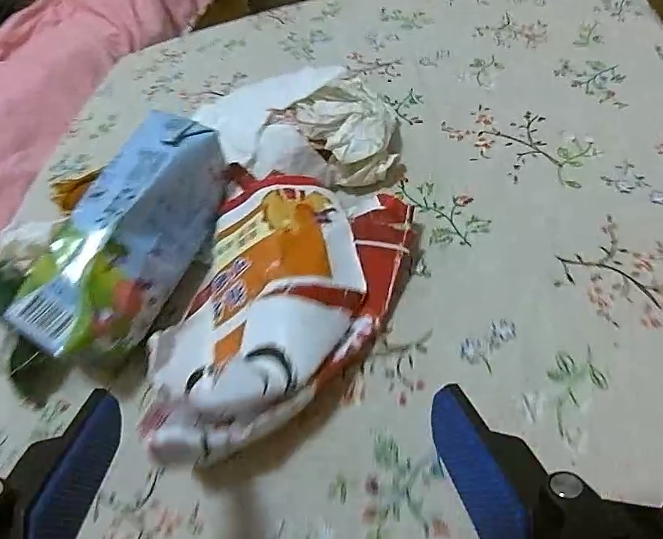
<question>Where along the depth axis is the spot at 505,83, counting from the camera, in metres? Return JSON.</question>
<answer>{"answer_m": 0.244}</answer>
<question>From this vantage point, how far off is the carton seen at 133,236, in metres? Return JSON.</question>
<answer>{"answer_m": 0.190}</answer>
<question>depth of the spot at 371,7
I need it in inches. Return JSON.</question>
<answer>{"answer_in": 13.4}</answer>
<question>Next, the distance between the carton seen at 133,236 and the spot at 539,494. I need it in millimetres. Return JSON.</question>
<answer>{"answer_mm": 182}</answer>
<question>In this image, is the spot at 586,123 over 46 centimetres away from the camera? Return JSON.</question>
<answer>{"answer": false}</answer>
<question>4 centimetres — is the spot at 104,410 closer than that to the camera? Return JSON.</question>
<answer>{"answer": false}</answer>
